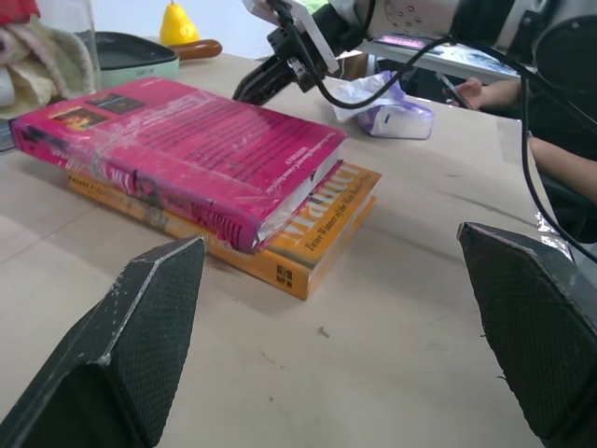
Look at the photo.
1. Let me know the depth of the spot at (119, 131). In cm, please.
29.1
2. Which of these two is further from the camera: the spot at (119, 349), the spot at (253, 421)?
spot at (253, 421)
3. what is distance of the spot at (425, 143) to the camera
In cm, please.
50.4
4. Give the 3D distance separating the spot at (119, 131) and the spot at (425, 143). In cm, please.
38.2
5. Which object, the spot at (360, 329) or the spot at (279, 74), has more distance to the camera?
spot at (279, 74)
